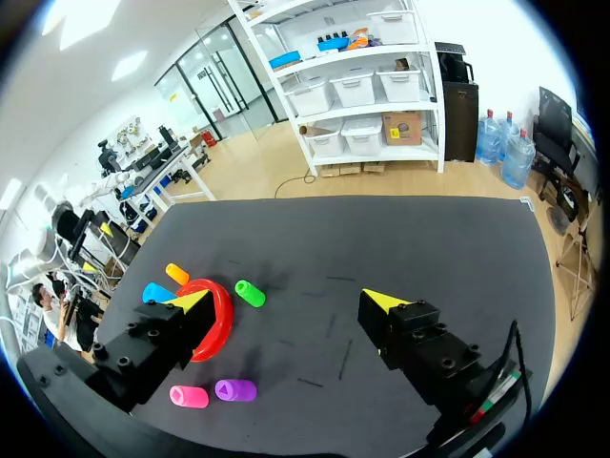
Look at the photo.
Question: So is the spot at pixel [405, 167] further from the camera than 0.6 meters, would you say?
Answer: yes

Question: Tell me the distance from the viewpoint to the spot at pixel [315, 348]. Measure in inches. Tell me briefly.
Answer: From where the picture was taken, the spot at pixel [315, 348] is about 9.2 inches away.

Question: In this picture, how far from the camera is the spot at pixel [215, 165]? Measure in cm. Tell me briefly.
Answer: The spot at pixel [215, 165] sits 309.9 centimeters from the camera.

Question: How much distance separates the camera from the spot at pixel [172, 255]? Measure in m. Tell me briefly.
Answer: The spot at pixel [172, 255] is at a depth of 0.510 meters.

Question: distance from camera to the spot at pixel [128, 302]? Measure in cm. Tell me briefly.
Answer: In this image, the depth of the spot at pixel [128, 302] is roughly 45.1 centimeters.

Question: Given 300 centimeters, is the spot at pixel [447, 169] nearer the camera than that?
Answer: yes

